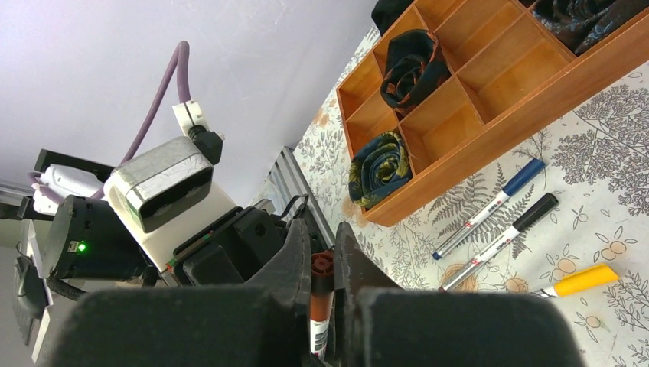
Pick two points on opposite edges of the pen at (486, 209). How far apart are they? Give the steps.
True size ~ 14.1 cm
Edges: (433, 258), (541, 160)
Size in pixels = sqrt((541 - 433)**2 + (258 - 160)**2) = 146 px
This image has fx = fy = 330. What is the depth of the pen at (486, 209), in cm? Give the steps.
Distance = focal length * true size / size in pixels = 330 * 14.1 / 146 = 31.9 cm
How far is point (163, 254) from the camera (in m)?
0.185
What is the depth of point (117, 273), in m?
0.223
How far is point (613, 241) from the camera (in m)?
0.248
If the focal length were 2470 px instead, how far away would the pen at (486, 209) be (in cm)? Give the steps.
Distance = focal length * true size / size in pixels = 2470 * 14.1 / 146 = 238.5 cm
